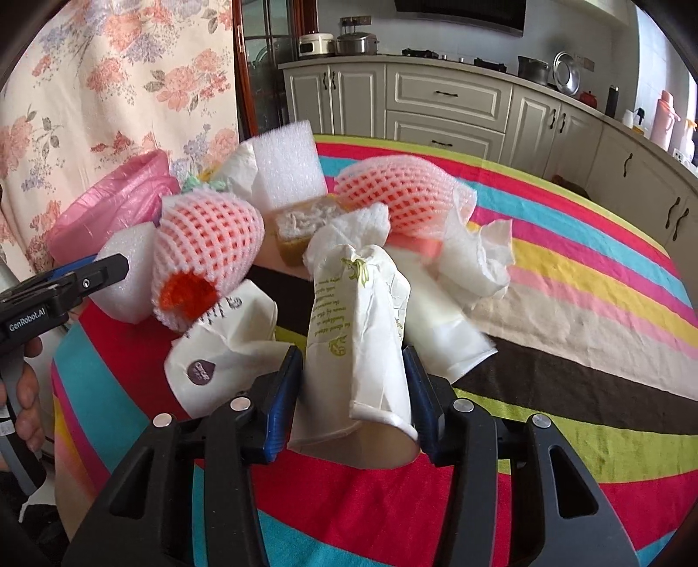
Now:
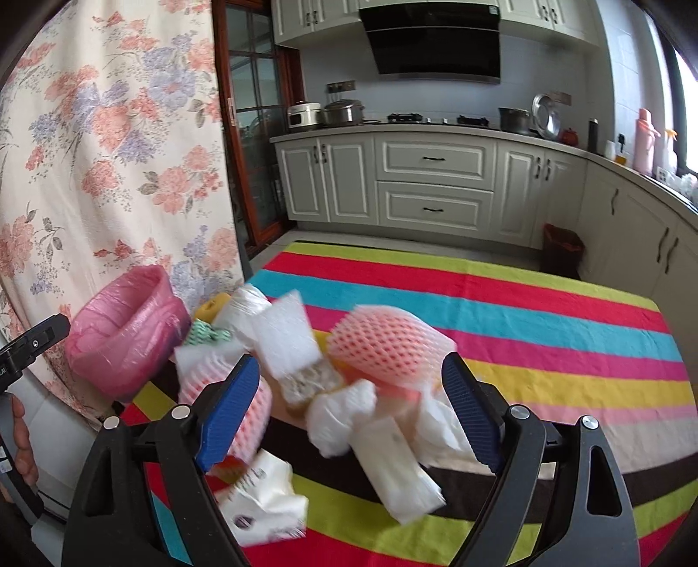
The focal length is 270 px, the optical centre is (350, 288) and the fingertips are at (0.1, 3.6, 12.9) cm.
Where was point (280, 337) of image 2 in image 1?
[282, 161]
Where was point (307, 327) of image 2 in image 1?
[314, 157]
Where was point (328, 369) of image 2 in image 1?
[334, 205]
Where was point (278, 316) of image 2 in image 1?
[282, 139]
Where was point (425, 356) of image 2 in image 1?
[447, 196]
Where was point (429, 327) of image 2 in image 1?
[450, 177]
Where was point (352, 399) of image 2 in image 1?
[363, 216]
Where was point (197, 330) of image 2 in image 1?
[190, 182]
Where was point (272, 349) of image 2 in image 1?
[272, 175]
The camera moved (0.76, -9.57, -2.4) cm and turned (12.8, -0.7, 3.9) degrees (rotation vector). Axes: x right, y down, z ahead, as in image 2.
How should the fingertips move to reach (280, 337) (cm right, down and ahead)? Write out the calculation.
In image 1: (282, 161)
Lens distortion: too large to triangulate
Depth: about 23.5 cm
Right of the camera: about -6.3 cm
Down from the camera: about 4.5 cm
From the fingertips = (right, down, depth) - fingertips = (-6.3, 4.5, 23.5) - (0.1, 3.6, 12.9) = (-6.4, 0.9, 10.6) cm
If I closed now, would that point be between the fingertips? no
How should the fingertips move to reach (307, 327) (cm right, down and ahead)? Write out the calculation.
In image 1: (314, 157)
Lens distortion: too large to triangulate
Depth: about 24.8 cm
Right of the camera = (x - centre x) * depth / focal length = (307 - 350) * 24.8 / 270 = -3.9 cm
Down from the camera = (y - centre y) * depth / focal length = (327 - 288) * 24.8 / 270 = 3.6 cm
From the fingertips = (right, down, depth) - fingertips = (-3.9, 3.6, 24.8) - (0.1, 3.6, 12.9) = (-4.0, 0.0, 11.9) cm
If I closed now, would that point be between the fingertips? no
